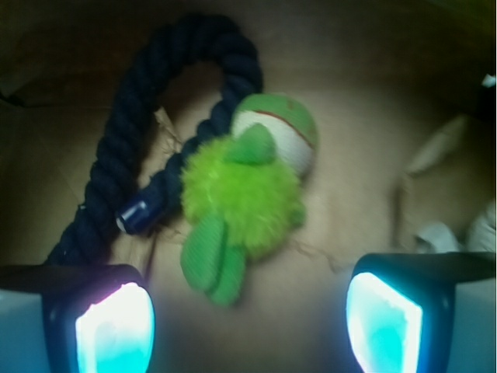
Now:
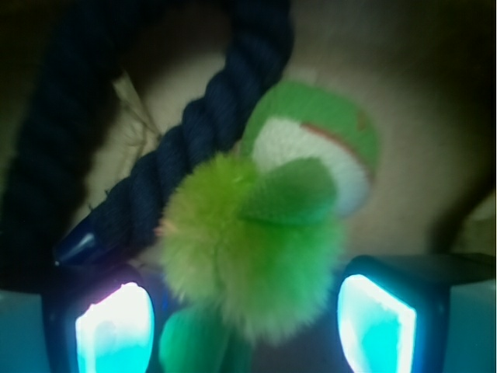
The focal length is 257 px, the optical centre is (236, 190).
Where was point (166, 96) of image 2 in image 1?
[187, 122]
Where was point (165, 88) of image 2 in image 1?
[186, 117]
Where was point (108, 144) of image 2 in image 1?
[152, 156]
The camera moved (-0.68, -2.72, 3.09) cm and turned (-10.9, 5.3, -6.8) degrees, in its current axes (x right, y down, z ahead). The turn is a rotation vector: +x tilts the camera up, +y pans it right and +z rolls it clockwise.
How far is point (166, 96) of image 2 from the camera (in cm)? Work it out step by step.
Same point in image 1: (187, 122)
Lens distortion: small
With the camera's turn undone = (187, 122) rotated by (10.9, -5.3, 6.8) degrees = (169, 57)
Disparity in y = 57 - 96 = -39 px
Pixels from centre = 57 - 190 = -133 px
Depth = (focal length * move down - pixels from centre * move ahead) / disparity = (257 * (-2.72) - (-133) * 3.09) / (-39) = (-699.04 - (-410.97)) / (-39) = -288.07 / (-39) = 7.4 cm
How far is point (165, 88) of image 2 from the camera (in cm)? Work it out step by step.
Same point in image 1: (186, 117)
Lens distortion: small
With the camera's turn undone = (186, 117) rotated by (10.9, -5.3, 6.8) degrees = (169, 50)
Disparity in y = 50 - 88 = -38 px
Pixels from centre = 50 - 190 = -140 px
Depth = (focal length * move down - pixels from centre * move ahead) / disparity = (257 * (-2.72) - (-140) * 3.09) / (-38) = (-699.04 - (-432.6)) / (-38) = -266.44 / (-38) = 7.0 cm
